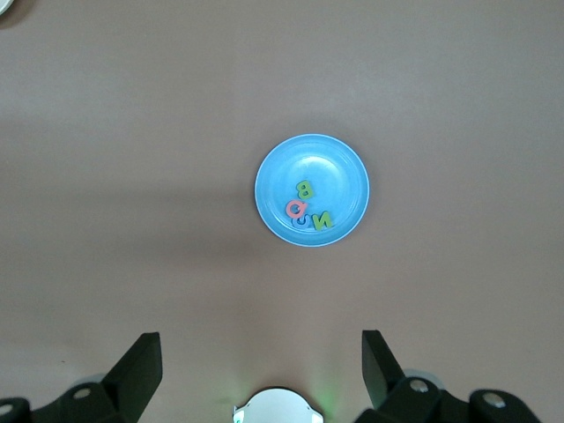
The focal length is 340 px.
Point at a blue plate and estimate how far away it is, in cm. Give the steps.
Pixel: (312, 187)
Opposite edges: (255, 190), (368, 190)
Size in the image = 368 - 255 = 113 px
True size ≈ 19.6 cm
Distance from the camera = focal length · true size / size in the image = 340 · 19.6 / 113 = 59.0 cm
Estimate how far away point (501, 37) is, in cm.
54.5
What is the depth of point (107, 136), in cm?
60.4
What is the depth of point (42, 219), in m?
0.65
